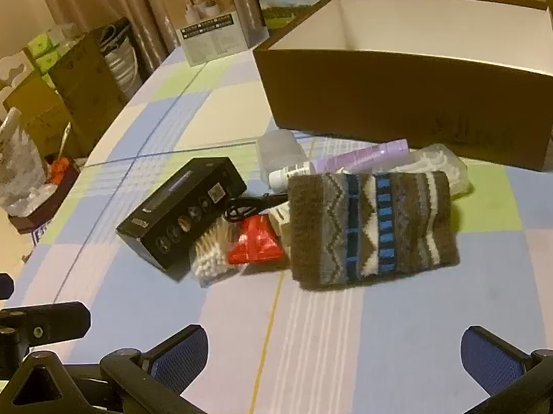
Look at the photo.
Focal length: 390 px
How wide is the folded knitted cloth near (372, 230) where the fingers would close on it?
0.095 meters
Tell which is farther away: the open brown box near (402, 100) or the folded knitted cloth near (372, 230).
The open brown box
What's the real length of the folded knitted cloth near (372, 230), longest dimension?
0.143 meters
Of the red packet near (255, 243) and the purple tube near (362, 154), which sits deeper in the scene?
The purple tube
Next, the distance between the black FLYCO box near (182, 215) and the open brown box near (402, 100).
0.253 meters
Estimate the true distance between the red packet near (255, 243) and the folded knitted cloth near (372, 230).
0.105 meters
